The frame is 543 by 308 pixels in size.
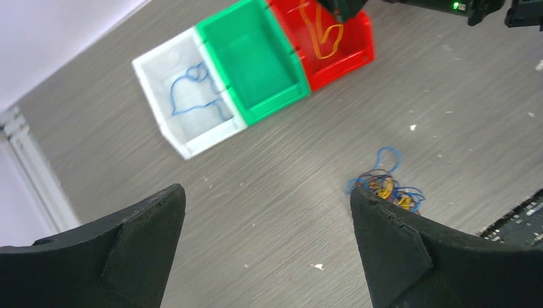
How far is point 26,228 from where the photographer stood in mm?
526

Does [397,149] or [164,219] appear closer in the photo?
[164,219]

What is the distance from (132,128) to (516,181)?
2.192ft

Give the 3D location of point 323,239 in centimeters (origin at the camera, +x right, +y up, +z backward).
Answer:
(8.6, -13.8, -46.0)

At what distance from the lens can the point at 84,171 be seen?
52.8cm

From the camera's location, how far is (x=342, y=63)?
17.76 inches

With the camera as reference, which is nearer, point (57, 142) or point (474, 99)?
point (474, 99)

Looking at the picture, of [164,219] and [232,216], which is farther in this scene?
[232,216]

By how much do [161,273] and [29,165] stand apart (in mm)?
637

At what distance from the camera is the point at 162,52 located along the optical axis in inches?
18.07

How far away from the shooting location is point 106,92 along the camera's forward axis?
0.55 meters

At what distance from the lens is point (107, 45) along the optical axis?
0.56 m

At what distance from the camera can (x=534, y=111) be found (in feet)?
1.46

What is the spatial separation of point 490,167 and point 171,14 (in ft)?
2.10

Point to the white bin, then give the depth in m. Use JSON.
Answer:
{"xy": [186, 144], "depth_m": 0.460}

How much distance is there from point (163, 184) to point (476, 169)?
21.03 inches

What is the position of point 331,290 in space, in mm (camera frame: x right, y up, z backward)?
(98, -219, -448)

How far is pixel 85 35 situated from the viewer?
553 millimetres
